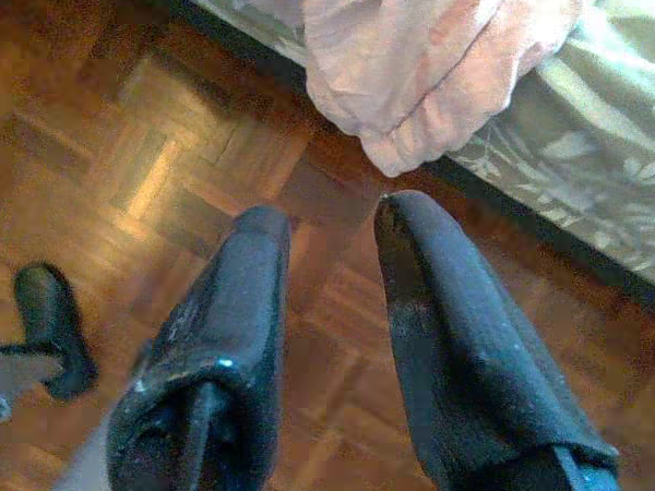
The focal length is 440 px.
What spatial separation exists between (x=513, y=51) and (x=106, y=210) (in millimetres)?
580

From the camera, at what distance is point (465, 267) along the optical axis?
0.220 ft

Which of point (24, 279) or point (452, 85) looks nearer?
point (452, 85)

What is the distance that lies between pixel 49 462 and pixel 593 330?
89.5cm

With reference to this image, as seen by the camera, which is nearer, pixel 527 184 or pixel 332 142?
pixel 527 184

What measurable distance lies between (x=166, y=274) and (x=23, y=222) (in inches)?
8.55

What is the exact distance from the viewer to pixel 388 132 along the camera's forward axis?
44.4cm

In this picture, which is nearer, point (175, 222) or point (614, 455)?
point (614, 455)

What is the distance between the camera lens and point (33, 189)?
0.62 meters

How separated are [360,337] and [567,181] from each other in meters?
0.39

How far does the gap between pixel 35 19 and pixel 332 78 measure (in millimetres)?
502

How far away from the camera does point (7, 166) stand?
0.62m

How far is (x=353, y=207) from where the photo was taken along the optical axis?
664 mm

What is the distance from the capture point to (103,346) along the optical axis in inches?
25.60

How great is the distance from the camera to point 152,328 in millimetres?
651

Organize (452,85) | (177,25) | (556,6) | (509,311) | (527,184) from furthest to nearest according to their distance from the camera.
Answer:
(177,25) > (527,184) > (452,85) > (556,6) > (509,311)

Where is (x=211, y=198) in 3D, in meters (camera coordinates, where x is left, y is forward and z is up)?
(0.174, 0.645, 0.070)

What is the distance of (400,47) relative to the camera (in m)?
0.31

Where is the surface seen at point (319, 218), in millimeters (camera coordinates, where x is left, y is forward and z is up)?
(14, 661, 40)

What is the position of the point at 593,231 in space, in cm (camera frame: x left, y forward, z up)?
(-30.5, 49.8, 1.6)

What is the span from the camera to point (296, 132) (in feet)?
2.11

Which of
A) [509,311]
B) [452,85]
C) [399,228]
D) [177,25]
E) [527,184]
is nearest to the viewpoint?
[509,311]

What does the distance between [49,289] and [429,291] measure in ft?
2.28
